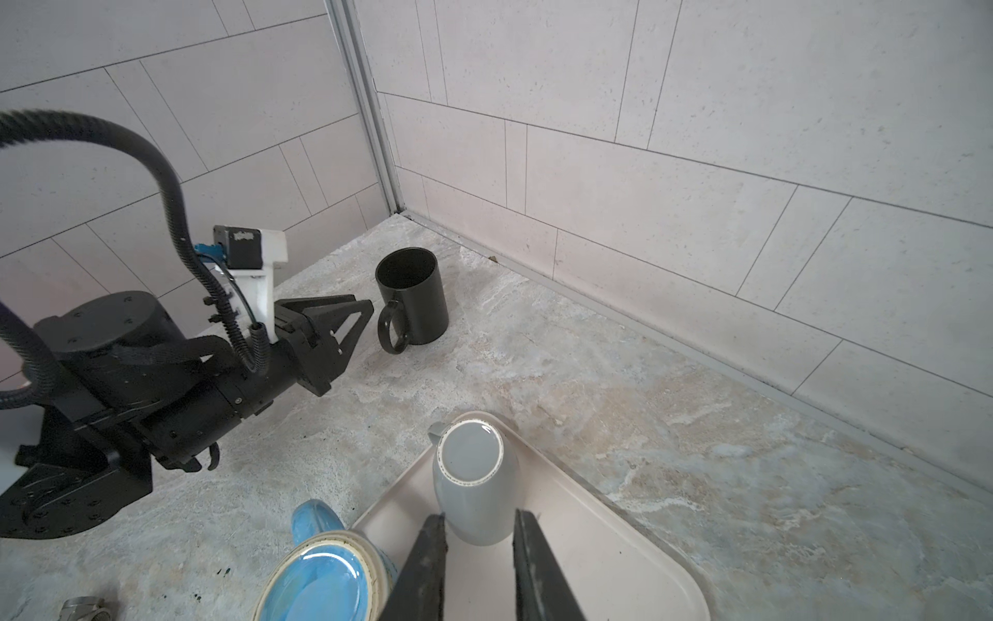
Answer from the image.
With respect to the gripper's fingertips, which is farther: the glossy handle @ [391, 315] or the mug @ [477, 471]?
The glossy handle
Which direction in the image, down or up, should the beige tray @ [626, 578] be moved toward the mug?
Up
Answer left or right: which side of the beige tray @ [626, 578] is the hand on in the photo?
Left
